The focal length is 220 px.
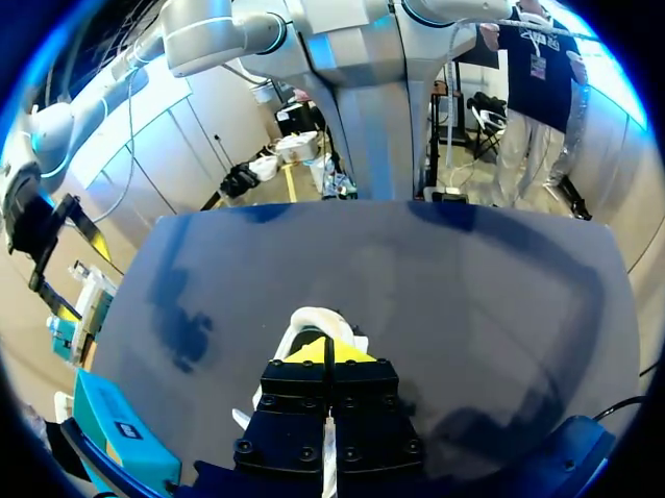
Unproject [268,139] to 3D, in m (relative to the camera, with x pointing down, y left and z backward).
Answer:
(-1.544, 0.891, -2.727)

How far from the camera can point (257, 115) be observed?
2.42 metres

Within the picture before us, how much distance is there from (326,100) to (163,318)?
0.78 metres

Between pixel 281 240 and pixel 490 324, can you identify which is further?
pixel 281 240

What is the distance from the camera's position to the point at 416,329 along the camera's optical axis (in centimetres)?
28.4

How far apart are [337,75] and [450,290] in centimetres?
54.2

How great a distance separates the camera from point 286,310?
352 mm

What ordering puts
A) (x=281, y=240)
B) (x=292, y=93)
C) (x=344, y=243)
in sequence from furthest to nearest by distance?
1. (x=292, y=93)
2. (x=281, y=240)
3. (x=344, y=243)

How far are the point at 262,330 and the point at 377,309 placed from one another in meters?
0.19

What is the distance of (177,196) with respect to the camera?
1775mm

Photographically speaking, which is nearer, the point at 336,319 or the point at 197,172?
the point at 336,319

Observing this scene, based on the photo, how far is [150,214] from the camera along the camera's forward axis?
4.980 feet

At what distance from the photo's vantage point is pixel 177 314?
0.40 m

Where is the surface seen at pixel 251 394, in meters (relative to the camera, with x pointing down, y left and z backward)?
(0.224, 0.125, -0.270)

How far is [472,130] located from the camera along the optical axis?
1946mm

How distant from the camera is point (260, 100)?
7.503 feet

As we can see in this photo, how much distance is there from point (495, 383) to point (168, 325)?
0.64 metres

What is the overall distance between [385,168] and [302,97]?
2.136ft

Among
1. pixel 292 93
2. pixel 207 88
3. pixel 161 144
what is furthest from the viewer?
pixel 292 93

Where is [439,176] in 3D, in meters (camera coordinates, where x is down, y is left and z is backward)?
(-0.616, -0.902, -1.640)

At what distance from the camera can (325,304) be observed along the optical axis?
34.4 centimetres

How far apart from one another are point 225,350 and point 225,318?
66 millimetres

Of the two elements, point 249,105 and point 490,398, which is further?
point 249,105
